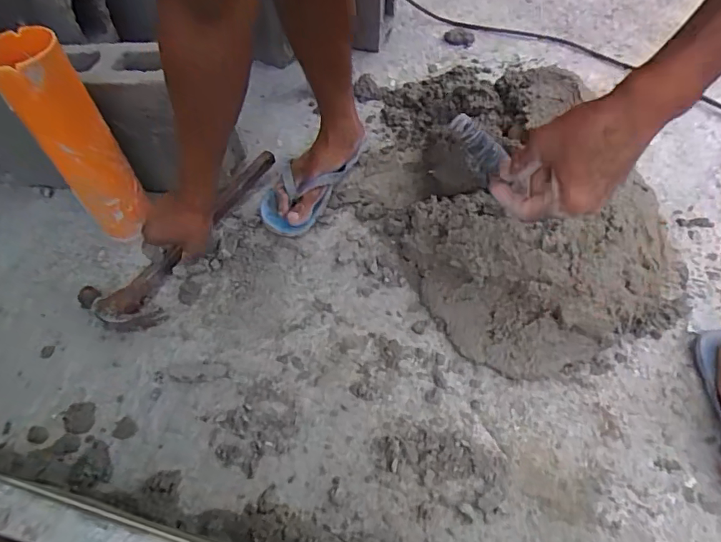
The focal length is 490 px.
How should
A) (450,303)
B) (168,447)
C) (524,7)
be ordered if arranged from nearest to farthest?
(168,447), (450,303), (524,7)

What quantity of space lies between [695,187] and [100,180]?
33.56 inches

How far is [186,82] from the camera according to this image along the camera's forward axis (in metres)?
0.45

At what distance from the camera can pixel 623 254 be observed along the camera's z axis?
24.22 inches

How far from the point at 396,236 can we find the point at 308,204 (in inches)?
5.74

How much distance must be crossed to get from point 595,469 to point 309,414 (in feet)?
1.04

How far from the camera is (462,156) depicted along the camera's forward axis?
2.347 feet

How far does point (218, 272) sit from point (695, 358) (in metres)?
0.61

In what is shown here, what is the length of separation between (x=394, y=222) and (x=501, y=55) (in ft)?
1.68

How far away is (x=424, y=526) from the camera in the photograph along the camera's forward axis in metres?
0.50

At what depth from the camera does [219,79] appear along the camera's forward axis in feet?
1.52

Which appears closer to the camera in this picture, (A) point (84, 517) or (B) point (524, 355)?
(A) point (84, 517)

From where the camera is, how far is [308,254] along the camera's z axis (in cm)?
71.4

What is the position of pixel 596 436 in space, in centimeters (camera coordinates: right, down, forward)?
(26.1, 18.3, 54.3)

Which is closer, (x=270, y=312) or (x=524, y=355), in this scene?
(x=524, y=355)

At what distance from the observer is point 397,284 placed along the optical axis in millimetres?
680

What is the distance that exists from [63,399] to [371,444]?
15.09 inches

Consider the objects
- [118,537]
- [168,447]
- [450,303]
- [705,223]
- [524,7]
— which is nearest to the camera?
[118,537]

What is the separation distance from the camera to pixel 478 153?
59.7 centimetres

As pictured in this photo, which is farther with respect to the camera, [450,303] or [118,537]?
[450,303]

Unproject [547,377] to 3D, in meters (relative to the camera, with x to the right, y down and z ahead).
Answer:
(0.223, 0.127, 0.585)

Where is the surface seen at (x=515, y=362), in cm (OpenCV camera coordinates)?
(18.6, 11.0, 59.1)

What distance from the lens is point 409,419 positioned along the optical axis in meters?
0.57
